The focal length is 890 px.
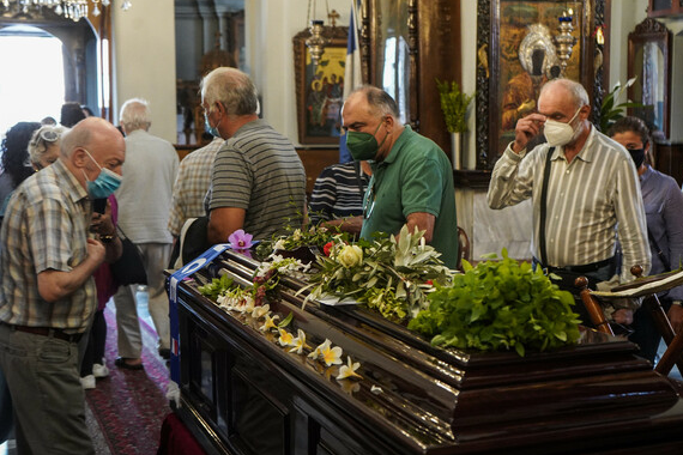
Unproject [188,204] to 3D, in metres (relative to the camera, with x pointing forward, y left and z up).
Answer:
(5.21, 0.90, 0.14)

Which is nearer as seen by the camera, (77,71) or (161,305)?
(161,305)

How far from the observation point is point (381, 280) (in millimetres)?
2195

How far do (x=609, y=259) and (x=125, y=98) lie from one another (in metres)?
8.91

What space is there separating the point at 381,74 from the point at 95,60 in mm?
6856

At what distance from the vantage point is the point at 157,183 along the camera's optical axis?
6240mm

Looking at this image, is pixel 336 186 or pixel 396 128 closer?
pixel 396 128

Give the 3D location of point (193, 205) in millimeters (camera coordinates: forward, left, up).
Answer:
(5202, 867, 130)

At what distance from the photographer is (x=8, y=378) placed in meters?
3.09

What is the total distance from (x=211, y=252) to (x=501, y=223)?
4.52 meters

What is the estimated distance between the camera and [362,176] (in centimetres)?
455

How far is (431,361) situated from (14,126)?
4188mm

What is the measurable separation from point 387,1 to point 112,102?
4.89 metres

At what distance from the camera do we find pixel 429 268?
218cm

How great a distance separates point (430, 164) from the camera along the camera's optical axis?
329 cm

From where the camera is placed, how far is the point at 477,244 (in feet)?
24.6

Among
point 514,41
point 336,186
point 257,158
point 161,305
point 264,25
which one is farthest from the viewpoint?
point 264,25

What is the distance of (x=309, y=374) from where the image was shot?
6.33 ft

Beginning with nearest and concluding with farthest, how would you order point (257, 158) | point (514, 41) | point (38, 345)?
point (38, 345) → point (257, 158) → point (514, 41)

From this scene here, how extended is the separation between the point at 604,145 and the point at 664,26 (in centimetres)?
1209

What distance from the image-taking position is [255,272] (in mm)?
2818

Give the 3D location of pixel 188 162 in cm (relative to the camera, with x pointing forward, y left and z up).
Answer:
(517, 89, 38)

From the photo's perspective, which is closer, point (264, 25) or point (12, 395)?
point (12, 395)
